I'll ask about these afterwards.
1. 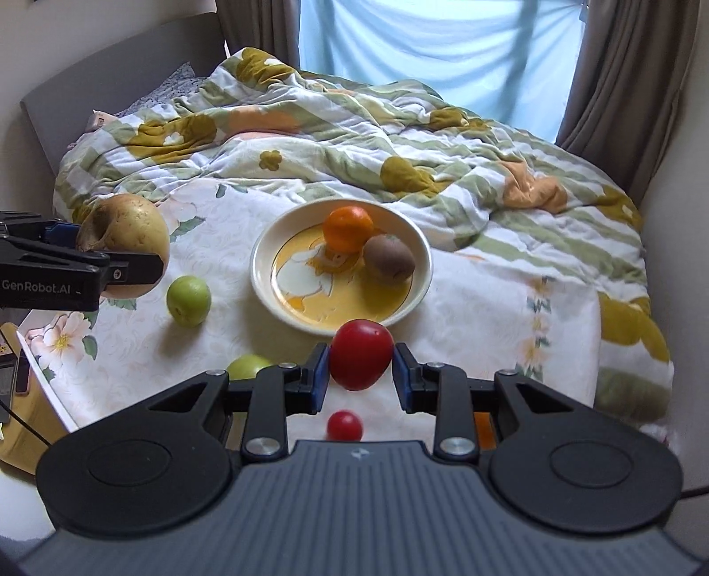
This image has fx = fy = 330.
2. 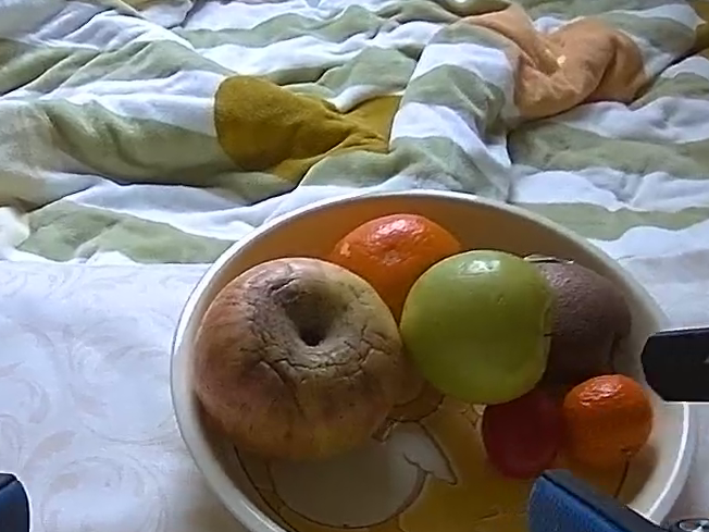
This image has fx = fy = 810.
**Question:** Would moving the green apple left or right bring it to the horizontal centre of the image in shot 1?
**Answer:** right

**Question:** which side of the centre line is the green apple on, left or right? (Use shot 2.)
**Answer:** right

